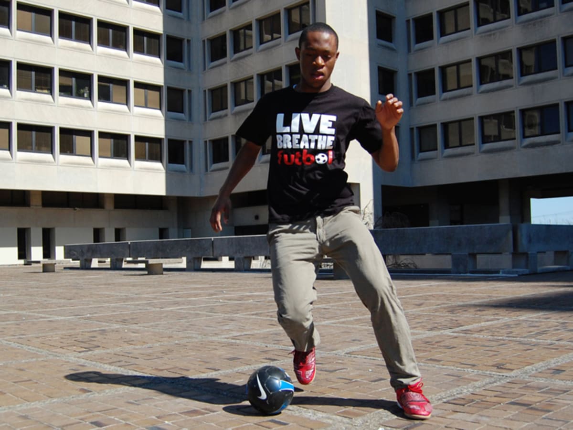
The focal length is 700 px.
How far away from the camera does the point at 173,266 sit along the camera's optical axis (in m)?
28.3

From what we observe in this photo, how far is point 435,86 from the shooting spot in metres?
39.0

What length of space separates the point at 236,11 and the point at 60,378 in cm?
3938

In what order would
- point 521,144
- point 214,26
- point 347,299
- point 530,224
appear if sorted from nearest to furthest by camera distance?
point 347,299 < point 530,224 < point 521,144 < point 214,26

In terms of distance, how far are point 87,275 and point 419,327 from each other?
1662cm

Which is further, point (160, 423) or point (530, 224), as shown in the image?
point (530, 224)

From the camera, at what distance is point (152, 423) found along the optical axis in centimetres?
341

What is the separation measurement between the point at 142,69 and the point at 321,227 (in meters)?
40.5

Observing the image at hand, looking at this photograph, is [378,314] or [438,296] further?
[438,296]

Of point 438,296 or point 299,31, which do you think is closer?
point 438,296

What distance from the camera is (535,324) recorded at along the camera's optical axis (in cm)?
679

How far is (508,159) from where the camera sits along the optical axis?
35.6 m

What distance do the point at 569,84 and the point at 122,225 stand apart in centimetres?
2698

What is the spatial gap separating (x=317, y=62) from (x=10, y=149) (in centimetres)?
3610

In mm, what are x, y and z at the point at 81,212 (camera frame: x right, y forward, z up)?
(-12420, 42531, 159)

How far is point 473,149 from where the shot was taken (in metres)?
37.3

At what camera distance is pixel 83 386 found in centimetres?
431

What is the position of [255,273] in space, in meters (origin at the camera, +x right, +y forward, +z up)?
(-0.88, 20.05, -1.66)

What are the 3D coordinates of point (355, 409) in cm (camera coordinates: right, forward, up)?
(36, 360, -100)

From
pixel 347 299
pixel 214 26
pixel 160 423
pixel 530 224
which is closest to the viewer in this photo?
pixel 160 423

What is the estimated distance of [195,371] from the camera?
187 inches

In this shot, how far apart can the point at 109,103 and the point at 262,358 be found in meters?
37.8

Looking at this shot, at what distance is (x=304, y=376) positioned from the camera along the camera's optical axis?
3977mm
